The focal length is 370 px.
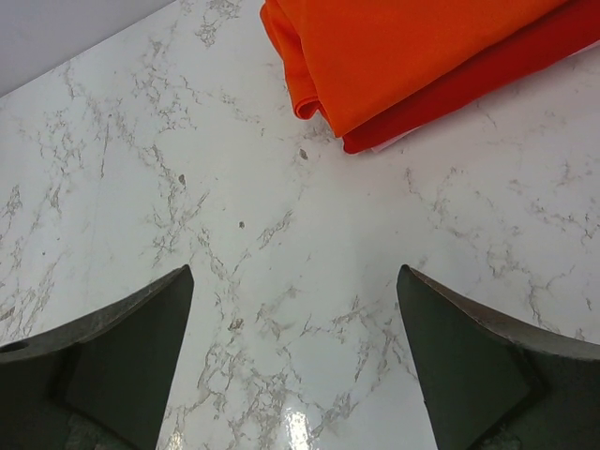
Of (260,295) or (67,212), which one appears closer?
(260,295)

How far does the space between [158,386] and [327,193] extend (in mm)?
204

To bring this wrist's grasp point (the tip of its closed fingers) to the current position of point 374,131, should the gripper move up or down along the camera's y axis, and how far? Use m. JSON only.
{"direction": "up", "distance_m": 0.087}

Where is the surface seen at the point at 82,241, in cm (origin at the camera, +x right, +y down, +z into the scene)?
(-22.8, 1.6, 38.2)

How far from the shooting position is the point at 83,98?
50.1cm

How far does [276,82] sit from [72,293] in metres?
0.29

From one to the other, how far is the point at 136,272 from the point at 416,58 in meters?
0.29

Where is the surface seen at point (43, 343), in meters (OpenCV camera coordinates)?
(-0.054, 0.025, 0.076)

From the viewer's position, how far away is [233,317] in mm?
280

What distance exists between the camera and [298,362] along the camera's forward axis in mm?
248

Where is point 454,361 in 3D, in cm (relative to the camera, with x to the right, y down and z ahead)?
(4.2, 3.7, 9.8)

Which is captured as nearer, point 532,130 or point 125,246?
point 532,130

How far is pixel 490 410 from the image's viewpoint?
7.9 centimetres

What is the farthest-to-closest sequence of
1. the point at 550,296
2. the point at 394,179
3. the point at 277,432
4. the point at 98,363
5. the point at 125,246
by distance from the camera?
the point at 125,246 → the point at 394,179 → the point at 277,432 → the point at 550,296 → the point at 98,363

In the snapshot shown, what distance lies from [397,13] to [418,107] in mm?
61

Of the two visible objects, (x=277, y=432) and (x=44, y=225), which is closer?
(x=277, y=432)

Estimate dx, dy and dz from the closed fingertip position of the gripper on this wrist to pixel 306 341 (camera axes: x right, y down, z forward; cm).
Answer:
(0.7, 5.9, 10.2)

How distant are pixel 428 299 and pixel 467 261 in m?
0.13

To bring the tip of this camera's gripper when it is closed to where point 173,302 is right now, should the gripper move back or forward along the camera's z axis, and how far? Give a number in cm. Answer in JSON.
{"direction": "back", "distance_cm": 2.0}

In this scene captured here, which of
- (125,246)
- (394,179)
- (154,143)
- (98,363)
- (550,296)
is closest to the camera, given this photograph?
(98,363)

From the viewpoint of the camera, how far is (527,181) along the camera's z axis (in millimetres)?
238

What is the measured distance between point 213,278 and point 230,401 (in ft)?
0.31

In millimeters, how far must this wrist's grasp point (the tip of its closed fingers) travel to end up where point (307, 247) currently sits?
131

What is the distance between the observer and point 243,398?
25.2 cm

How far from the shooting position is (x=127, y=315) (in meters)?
0.10

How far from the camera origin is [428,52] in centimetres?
22.1

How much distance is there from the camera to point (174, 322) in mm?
130
